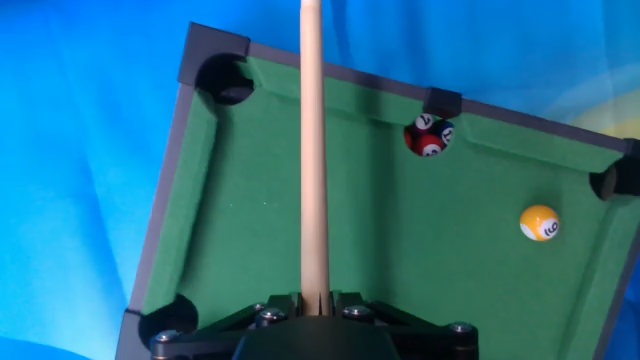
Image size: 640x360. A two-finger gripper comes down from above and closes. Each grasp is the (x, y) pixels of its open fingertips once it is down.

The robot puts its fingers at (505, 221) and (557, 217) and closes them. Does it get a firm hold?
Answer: Yes

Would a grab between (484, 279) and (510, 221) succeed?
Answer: No

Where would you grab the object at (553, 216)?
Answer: [[518, 248], [545, 190]]

